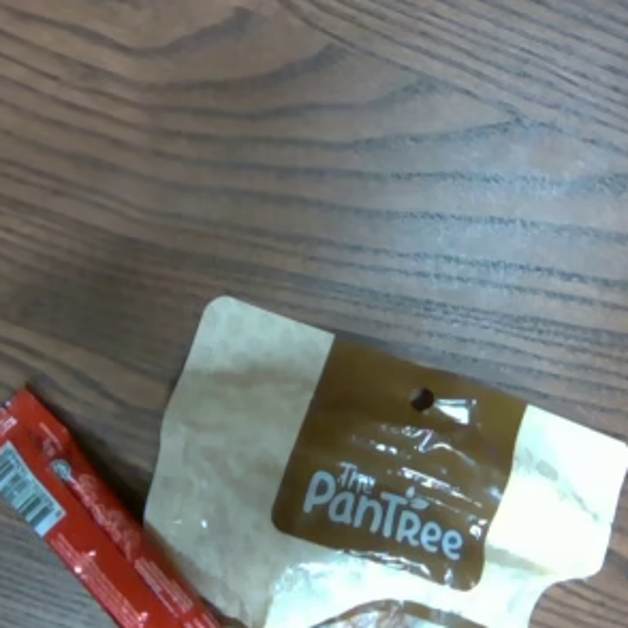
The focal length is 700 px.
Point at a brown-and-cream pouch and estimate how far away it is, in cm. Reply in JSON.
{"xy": [377, 498], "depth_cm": 22.0}
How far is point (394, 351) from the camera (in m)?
0.24
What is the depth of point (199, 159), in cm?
22.4
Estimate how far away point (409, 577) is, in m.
0.22
